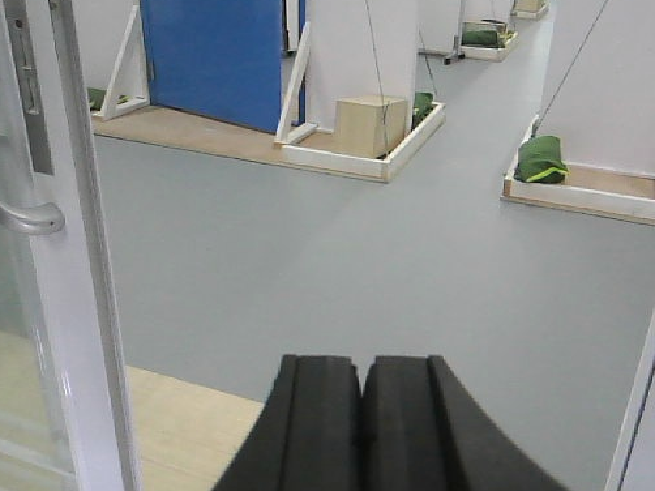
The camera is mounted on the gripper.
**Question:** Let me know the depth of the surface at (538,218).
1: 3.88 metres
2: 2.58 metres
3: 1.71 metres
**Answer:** 2

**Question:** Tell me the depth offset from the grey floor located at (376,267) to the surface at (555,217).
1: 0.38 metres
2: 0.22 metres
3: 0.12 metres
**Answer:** 1

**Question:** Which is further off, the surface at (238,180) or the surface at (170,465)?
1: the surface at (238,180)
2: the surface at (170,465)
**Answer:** 1

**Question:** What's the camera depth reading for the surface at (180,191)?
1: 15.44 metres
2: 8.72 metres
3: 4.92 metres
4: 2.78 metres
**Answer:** 4

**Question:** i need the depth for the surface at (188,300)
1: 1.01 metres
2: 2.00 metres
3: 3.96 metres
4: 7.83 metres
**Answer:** 2

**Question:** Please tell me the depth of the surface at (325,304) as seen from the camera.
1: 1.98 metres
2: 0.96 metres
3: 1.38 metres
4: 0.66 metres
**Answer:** 1

